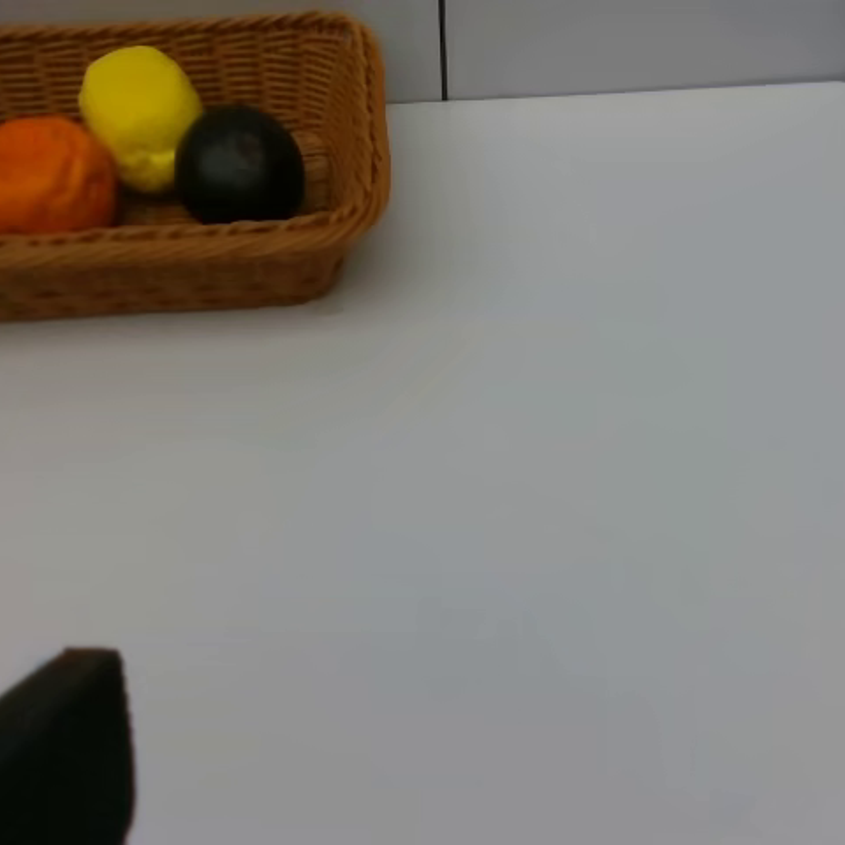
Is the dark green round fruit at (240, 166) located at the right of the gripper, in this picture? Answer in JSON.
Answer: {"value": false}
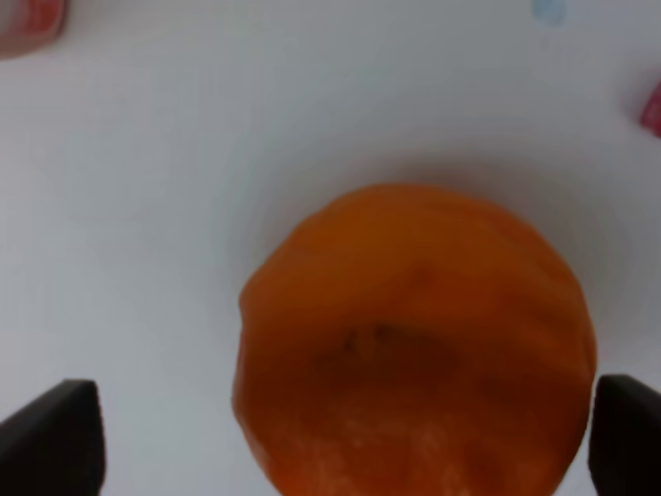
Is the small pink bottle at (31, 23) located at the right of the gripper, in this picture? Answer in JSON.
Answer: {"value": false}
